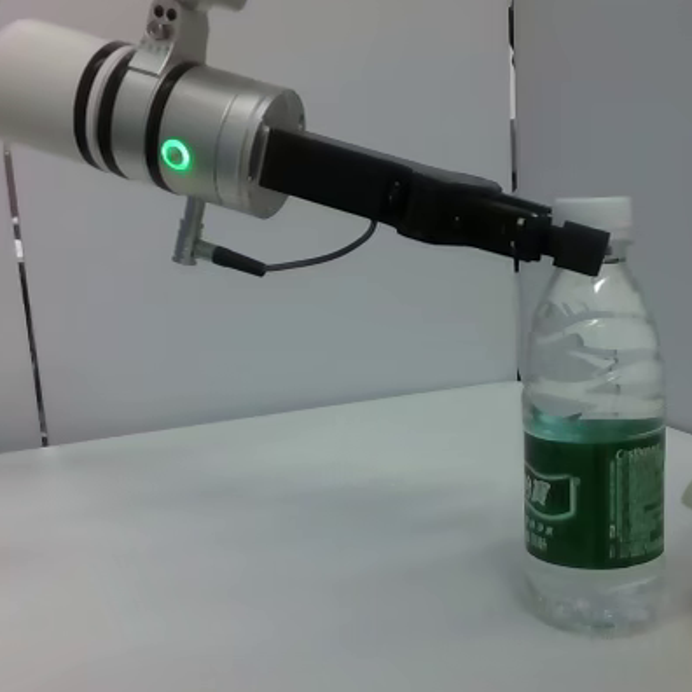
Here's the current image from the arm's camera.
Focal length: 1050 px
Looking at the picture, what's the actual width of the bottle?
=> 55 mm.
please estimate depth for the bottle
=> 416 mm.
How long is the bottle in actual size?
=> 178 mm.
